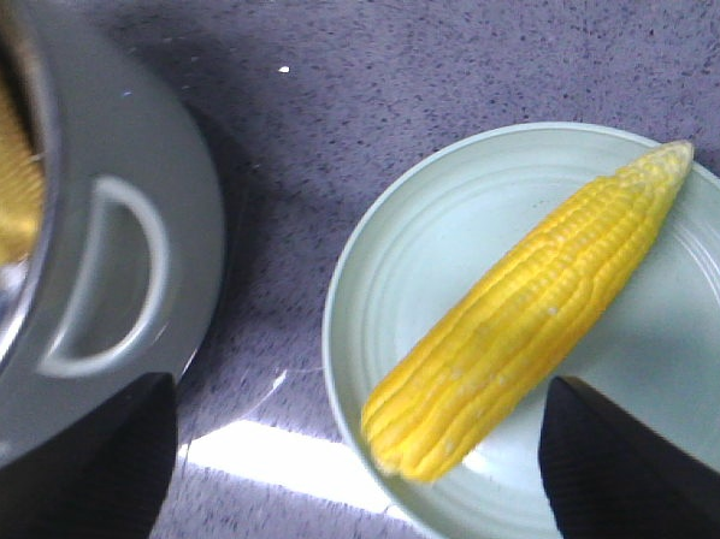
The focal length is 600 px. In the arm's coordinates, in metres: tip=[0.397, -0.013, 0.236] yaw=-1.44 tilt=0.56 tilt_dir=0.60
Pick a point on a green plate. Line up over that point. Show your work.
Green plate: at (666, 351)
Spot straight below the gripper: (444, 383)
Offset right in the picture ≈ 0.091 m
Offset up in the picture ≈ 0.014 m
Picture right, in the arm's axes = (cos(yaw), sin(yaw)) = (cos(-1.44), sin(-1.44)) = (0.130, -0.991)
Picture up, in the arm's axes = (-sin(yaw), cos(yaw)) = (0.991, 0.130)
Move = offset right × picture right + offset up × picture up = 0.091 × (0.130, -0.991) + 0.014 × (0.991, 0.130) = (0.026, -0.088) m
Goal = tip + move = (0.397, -0.013) + (0.026, -0.088) = (0.423, -0.101) m
Length of the move = √(0.026² + (-0.088)²) = 0.092 m
Lined up before moving (within 0.02 m)? 0.092 ≥ 0.02, so no
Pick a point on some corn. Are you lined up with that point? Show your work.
Corn: at (518, 321)
Spot straight below the gripper: (444, 383)
Offset right in the picture ≈ 0.028 m
Offset up in the picture ≈ 0.025 m
Picture right, in the arm's axes = (cos(yaw), sin(yaw)) = (cos(-1.44), sin(-1.44)) = (0.130, -0.991)
Picture up, in the arm's axes = (-sin(yaw), cos(yaw)) = (0.991, 0.130)
Move = offset right × picture right + offset up × picture up = 0.028 × (0.130, -0.991) + 0.025 × (0.991, 0.130) = (0.028, -0.024) m
Goal = tip + move = (0.397, -0.013) + (0.028, -0.024) = (0.425, -0.037) m
Length of the move = √(0.028² + (-0.024)²) = 0.037 m
Lined up (within 0.02 m)? 0.037 ≥ 0.02, so no
